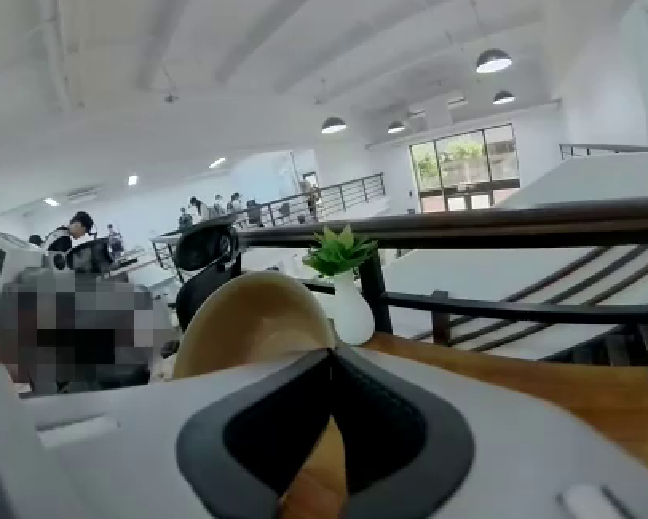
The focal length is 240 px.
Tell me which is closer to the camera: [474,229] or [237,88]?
[474,229]

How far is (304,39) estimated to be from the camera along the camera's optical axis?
304.2 centimetres

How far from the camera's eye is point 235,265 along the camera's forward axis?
1.099 meters

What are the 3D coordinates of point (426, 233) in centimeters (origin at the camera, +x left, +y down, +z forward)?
(-23.1, -5.5, 51.3)

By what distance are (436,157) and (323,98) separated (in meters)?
3.561

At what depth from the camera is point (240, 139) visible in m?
4.647

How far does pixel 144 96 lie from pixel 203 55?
1344mm

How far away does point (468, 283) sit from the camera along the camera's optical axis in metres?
1.929

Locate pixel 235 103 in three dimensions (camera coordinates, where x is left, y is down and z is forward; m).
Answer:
(1.867, -3.178, 4.223)

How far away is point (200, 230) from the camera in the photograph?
2.469ft

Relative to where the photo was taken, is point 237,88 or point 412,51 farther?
point 237,88

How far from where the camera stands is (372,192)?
21.836ft

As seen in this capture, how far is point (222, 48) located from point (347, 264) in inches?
172.18

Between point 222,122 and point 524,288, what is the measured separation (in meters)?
5.452

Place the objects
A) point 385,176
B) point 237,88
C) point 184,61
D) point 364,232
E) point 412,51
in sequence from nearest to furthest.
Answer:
1. point 364,232
2. point 184,61
3. point 412,51
4. point 237,88
5. point 385,176

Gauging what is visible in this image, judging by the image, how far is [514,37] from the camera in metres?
2.546

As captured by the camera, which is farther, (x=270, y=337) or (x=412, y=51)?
(x=412, y=51)

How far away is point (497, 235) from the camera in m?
0.413

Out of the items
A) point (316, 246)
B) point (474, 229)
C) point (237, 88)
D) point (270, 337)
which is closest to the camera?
point (270, 337)

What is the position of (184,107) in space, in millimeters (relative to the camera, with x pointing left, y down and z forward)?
(2665, -2770, 3661)

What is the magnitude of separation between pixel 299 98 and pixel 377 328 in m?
5.923

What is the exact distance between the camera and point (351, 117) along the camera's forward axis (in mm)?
5814

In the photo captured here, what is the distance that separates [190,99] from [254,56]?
1.458 metres
